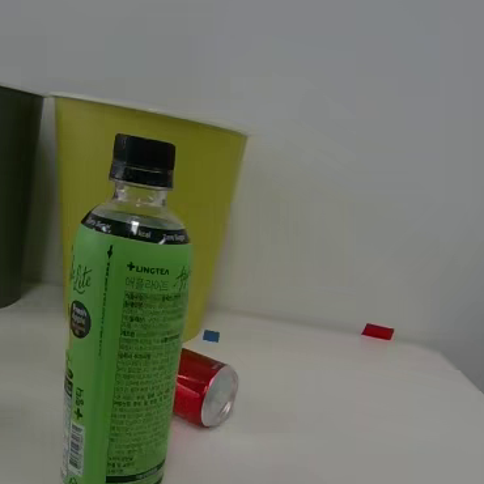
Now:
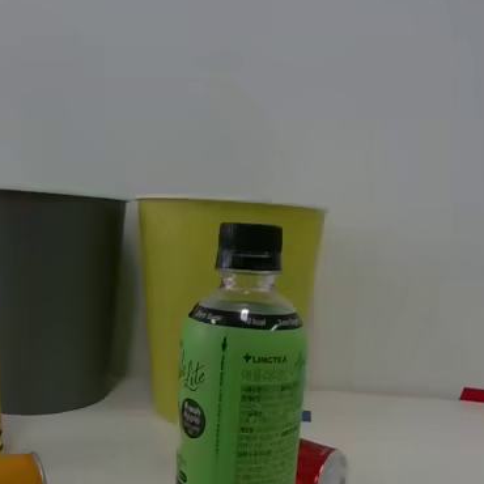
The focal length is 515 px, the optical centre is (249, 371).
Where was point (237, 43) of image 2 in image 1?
out of view
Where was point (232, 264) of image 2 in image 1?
[124, 176]
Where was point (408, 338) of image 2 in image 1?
[320, 271]
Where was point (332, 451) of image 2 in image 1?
[223, 367]
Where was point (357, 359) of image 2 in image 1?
[270, 287]
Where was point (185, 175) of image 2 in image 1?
[110, 76]
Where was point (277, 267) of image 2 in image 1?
[169, 184]
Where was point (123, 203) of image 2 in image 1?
[40, 98]
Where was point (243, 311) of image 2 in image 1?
[134, 223]
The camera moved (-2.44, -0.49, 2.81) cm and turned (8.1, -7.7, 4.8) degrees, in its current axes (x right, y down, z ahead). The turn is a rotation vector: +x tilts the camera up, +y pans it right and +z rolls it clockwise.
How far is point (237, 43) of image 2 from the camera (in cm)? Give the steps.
Match in image 1: out of view, so can't triangulate
Depth ≈ 56.7 cm
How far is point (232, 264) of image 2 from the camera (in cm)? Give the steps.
Match in image 1: (124, 176)
Lens distortion: small
With the camera's turn undone = (124, 176) rotated by (-8.1, 7.7, -4.8) degrees = (187, 267)
Disparity in x = 187 − 232 = -45 px
Pixels from centre = 187 − 249 = -62 px
Depth = (focal length × move right − pixels from centre × move ahead) / disparity = (515 × (-2.44) − (-62) × 2.81) / (-45) = (-1256.6 − (-174.22)) / (-45) = -1082.38 / (-45) = 24.1 cm
